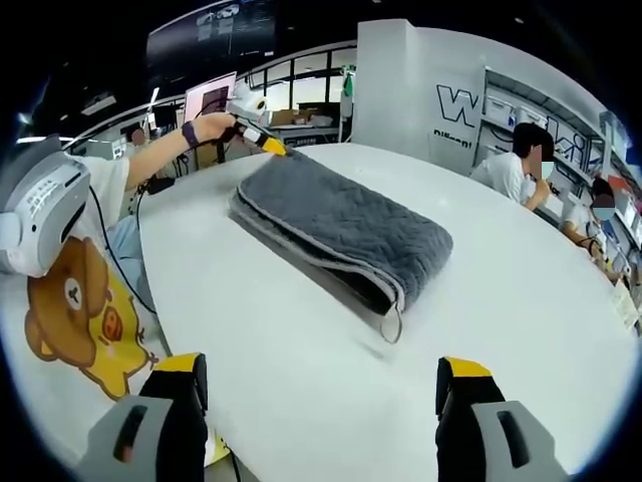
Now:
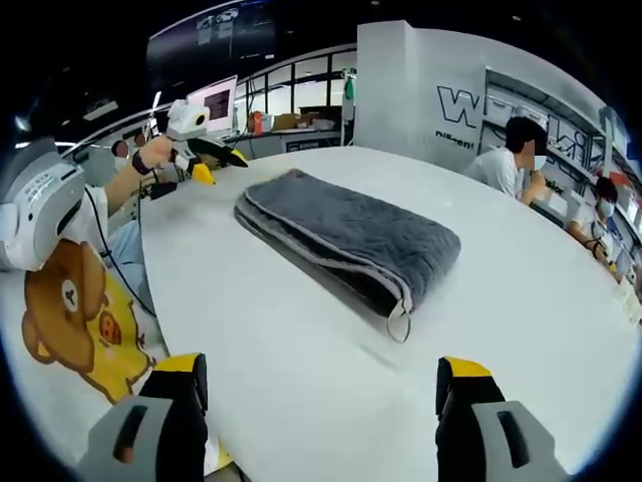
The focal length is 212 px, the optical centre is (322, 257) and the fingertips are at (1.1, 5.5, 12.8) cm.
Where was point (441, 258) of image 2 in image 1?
[434, 258]
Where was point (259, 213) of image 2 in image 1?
[253, 212]
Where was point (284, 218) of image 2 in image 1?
[278, 220]
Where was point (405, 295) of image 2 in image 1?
[399, 296]
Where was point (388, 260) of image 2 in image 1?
[383, 260]
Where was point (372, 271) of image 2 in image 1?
[367, 272]
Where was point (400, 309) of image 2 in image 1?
[394, 311]
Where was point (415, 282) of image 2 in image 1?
[409, 283]
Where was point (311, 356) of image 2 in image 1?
[307, 353]
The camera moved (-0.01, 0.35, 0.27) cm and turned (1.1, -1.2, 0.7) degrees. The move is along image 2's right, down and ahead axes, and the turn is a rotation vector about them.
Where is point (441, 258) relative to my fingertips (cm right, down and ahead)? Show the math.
Match in image 1: (434, 258)
Lens distortion: too large to triangulate
Depth ≈ 20.4 cm
Right of the camera ≈ 12.9 cm
Down from the camera ≈ 0.1 cm
Offset = (right, down, depth) - fingertips = (12.9, 0.1, 20.4) - (1.1, 5.5, 12.8) = (11.8, -5.4, 7.6) cm
Between the fingers? no
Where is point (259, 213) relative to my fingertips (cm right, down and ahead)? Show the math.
Match in image 1: (253, 212)
Lens distortion: small
Corrected for the turn = (253, 212) rotated by (-1.1, 1.2, -0.7) degrees = (258, 217)
Parallax in y = 217 - 213 = 4 px, too small to triangulate
Depth ≈ 31.0 cm
Right of the camera ≈ -9.7 cm
Down from the camera ≈ -6.8 cm
Offset = (right, down, depth) - fingertips = (-9.7, -6.8, 31.0) - (1.1, 5.5, 12.8) = (-10.8, -12.3, 18.2) cm
Between the fingers? no
